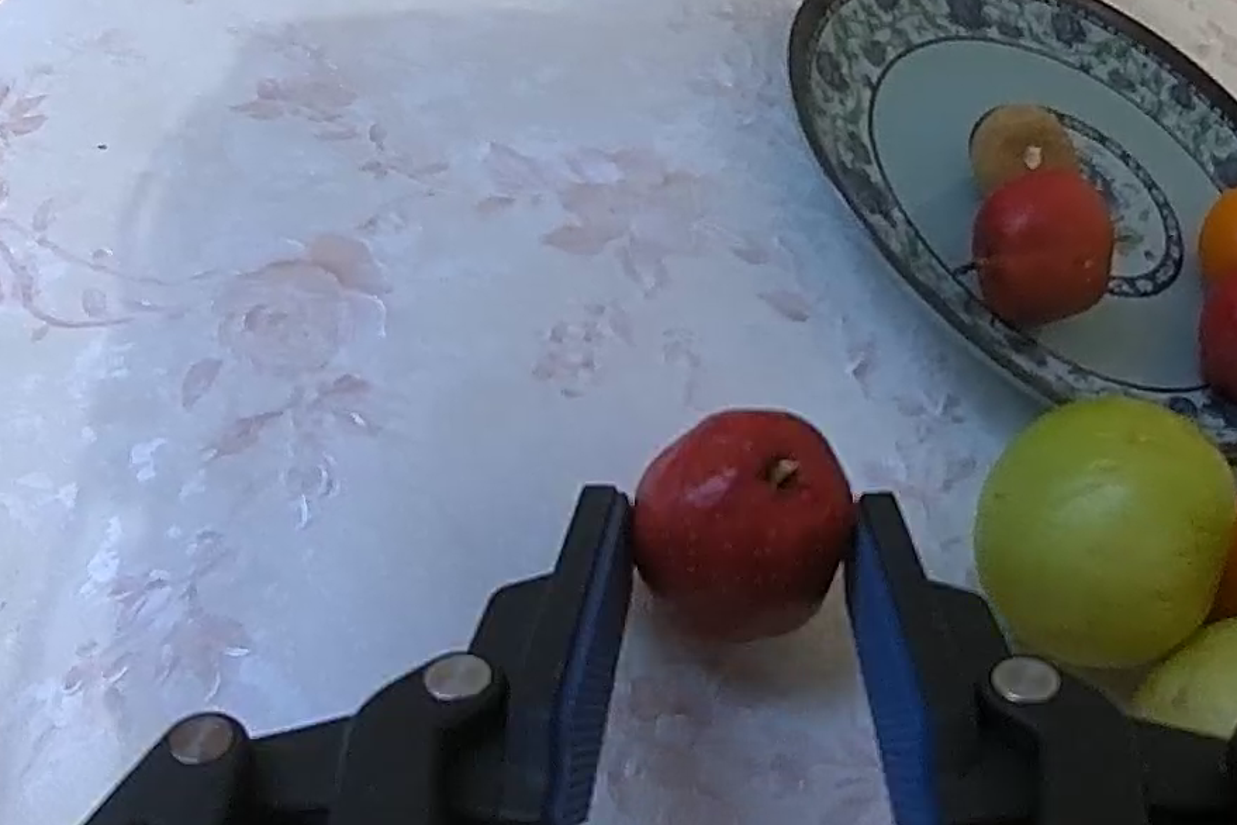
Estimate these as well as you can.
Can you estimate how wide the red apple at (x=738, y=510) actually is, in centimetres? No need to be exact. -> roughly 3cm
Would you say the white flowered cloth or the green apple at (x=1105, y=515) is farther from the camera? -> the white flowered cloth
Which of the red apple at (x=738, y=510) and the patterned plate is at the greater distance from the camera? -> the patterned plate
